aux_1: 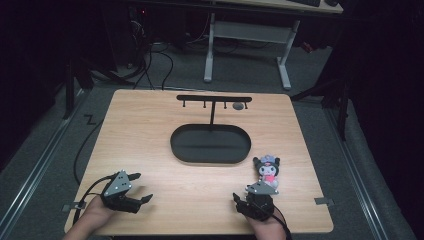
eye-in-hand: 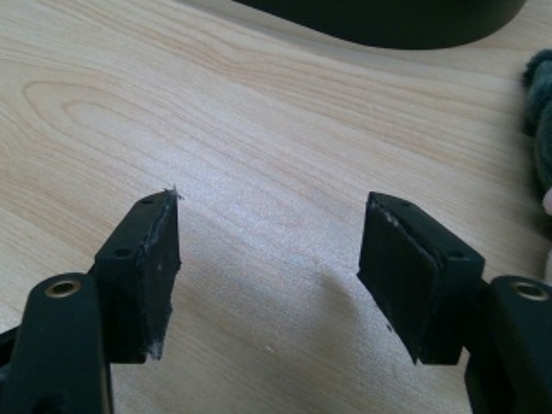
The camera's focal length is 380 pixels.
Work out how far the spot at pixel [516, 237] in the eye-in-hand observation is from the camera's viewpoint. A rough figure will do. 13 cm.
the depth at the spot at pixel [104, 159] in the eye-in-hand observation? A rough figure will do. 13 cm.
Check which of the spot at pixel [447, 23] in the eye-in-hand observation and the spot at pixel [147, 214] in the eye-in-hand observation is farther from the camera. The spot at pixel [447, 23] in the eye-in-hand observation.
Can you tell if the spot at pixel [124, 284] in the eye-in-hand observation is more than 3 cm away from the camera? Yes.
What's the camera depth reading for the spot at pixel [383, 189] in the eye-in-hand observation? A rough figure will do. 14 cm.
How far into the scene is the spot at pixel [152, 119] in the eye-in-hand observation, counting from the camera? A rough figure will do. 14 cm.
